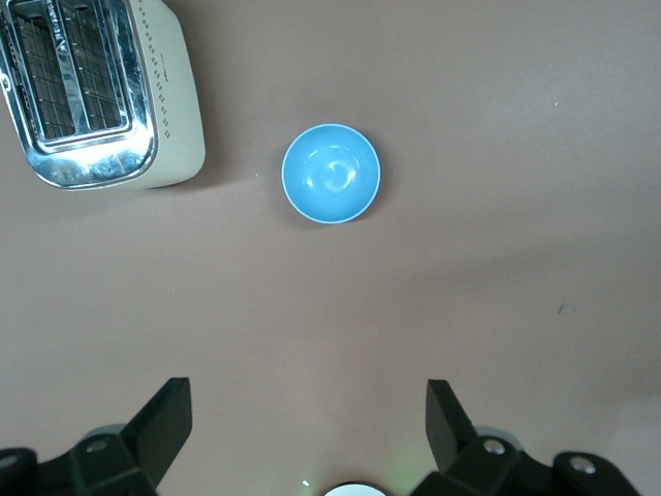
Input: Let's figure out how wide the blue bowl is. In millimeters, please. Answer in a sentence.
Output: The true width of the blue bowl is 136 millimeters.
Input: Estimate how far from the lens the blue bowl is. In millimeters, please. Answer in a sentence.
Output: The blue bowl appears at a camera distance of 579 millimeters.
